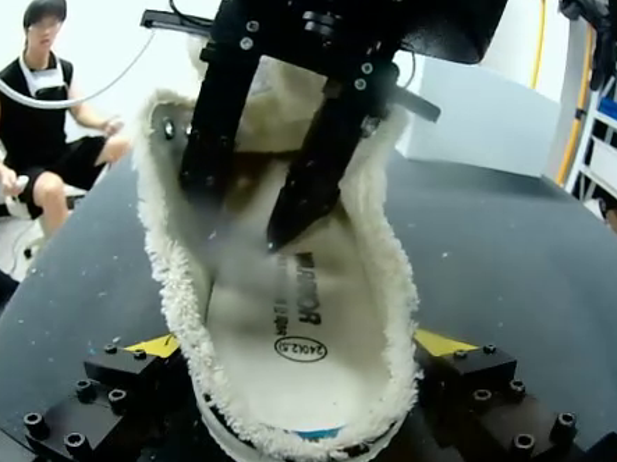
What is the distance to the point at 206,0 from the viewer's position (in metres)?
1.058

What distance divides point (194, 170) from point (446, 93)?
32.1 centimetres

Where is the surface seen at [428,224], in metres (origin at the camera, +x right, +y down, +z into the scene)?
(0.096, -0.005, 0.222)

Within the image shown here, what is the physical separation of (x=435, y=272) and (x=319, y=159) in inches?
4.27

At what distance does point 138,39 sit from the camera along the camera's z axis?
110.5cm

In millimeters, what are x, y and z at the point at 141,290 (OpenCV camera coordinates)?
(-90, 32, 139)

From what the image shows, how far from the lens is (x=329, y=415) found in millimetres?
72

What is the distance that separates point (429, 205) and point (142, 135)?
23.1 cm

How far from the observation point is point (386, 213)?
0.232 m

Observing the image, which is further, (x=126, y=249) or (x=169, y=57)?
(x=169, y=57)

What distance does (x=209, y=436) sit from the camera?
0.277 ft

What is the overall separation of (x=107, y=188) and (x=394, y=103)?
25.8 cm

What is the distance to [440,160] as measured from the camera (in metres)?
0.360

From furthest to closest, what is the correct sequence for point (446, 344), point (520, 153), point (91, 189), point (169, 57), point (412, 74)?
point (169, 57), point (520, 153), point (412, 74), point (91, 189), point (446, 344)

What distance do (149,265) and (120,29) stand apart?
1.658m

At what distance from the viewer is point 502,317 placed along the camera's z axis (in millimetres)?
142

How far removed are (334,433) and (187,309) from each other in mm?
55

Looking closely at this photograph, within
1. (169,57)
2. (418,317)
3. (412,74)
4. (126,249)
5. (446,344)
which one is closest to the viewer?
(446,344)

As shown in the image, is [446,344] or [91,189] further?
[91,189]

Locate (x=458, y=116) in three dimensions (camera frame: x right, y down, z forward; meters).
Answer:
(0.195, -0.148, 0.325)

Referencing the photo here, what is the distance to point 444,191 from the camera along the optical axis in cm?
28.1

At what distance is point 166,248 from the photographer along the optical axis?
0.299 feet

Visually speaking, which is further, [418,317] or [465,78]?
[465,78]
